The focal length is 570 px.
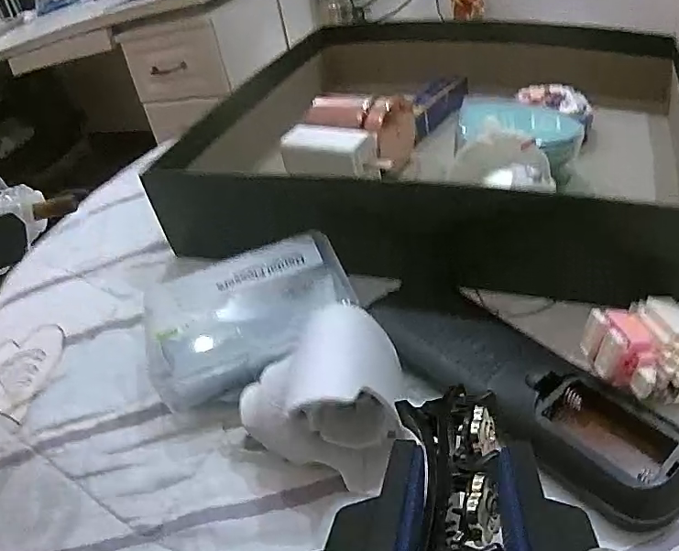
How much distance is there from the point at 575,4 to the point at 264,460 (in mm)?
1389

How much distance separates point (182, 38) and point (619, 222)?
1.173 m

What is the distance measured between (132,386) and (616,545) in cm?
21.1

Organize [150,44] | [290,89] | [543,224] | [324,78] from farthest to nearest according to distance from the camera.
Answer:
[150,44] > [324,78] > [290,89] > [543,224]

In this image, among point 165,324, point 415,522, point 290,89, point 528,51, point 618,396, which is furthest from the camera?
point 290,89

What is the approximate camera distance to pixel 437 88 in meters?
0.374

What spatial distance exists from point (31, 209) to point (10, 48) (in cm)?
166.3

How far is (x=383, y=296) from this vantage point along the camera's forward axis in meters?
0.246

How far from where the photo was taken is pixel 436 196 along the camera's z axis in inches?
8.74

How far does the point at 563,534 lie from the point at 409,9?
155.9 cm

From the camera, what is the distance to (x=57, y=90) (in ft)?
5.801

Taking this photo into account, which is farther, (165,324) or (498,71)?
(498,71)

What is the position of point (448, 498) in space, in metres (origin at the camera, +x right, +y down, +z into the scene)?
(0.021, 0.045, 0.106)

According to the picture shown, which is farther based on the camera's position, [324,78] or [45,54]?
[45,54]

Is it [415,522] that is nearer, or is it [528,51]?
[415,522]

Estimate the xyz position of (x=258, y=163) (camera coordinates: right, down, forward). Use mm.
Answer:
(-57, -76, 381)

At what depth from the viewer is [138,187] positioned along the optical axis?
398 millimetres

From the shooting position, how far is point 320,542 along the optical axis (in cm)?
17.3

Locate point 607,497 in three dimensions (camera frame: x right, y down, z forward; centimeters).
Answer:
(8.1, 6.9, 15.0)

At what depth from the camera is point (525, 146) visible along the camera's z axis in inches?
9.73

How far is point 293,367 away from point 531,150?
152 mm

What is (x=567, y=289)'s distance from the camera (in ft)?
0.743

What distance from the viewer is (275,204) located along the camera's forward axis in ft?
0.858
